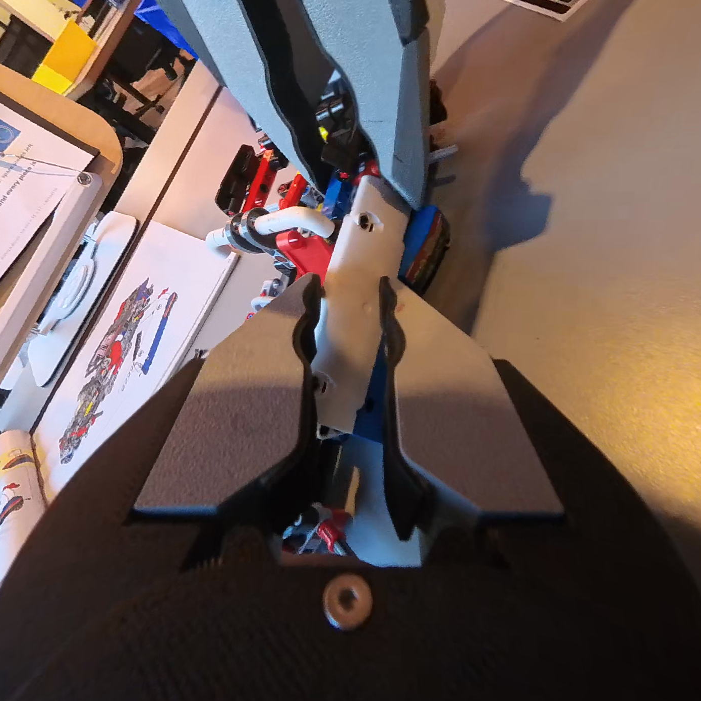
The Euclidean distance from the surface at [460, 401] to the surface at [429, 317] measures 31 millimetres.
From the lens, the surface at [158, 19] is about 397 millimetres away.
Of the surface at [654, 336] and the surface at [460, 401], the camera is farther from the surface at [654, 336].
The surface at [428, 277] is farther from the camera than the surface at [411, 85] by 57 millimetres.
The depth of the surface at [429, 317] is 108 millimetres.
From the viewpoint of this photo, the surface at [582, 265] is 141 millimetres away.
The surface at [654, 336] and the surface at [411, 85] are 105 millimetres apart.
